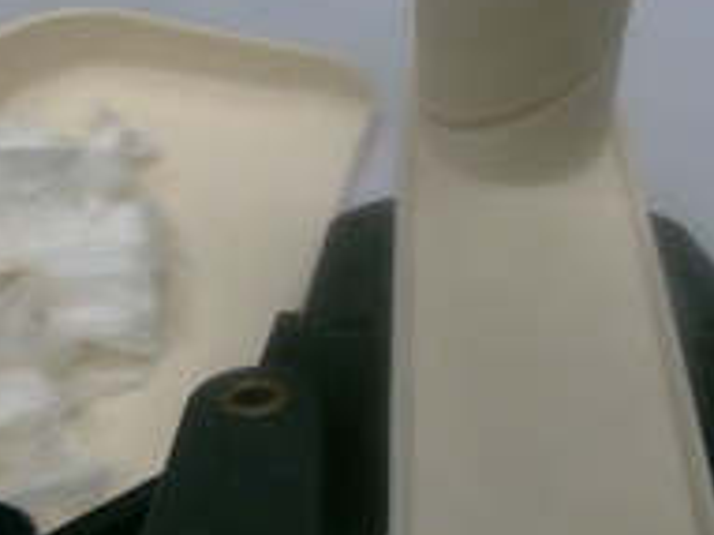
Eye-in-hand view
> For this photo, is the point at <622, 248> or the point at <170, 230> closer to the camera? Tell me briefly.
The point at <622, 248> is in front.
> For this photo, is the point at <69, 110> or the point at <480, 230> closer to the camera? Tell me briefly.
The point at <480, 230> is in front.
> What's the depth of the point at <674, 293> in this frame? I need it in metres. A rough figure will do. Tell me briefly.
About 0.09m.
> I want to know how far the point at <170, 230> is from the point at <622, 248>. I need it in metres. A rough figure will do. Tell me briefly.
Approximately 0.15m.
